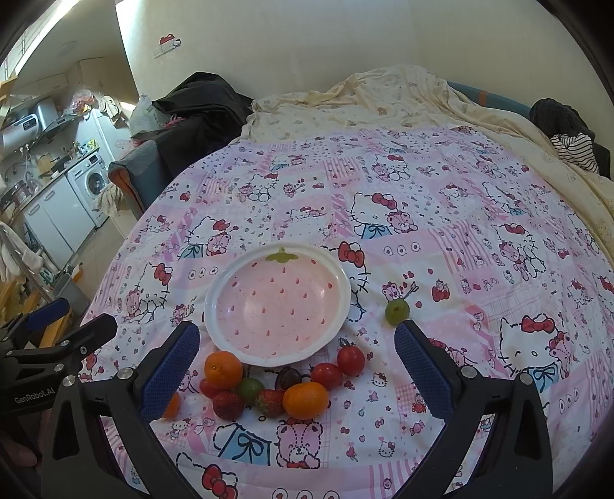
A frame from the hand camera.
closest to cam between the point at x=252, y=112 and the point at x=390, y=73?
Looks like the point at x=390, y=73.

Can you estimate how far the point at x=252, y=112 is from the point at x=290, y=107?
They're about 27.1 cm apart.

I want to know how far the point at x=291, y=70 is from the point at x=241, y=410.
The distance is about 166.6 cm.

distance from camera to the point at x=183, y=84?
That's 103.4 cm.

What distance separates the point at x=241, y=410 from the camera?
20.2 cm, roughly.

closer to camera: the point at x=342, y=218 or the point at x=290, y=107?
The point at x=342, y=218 sits closer.

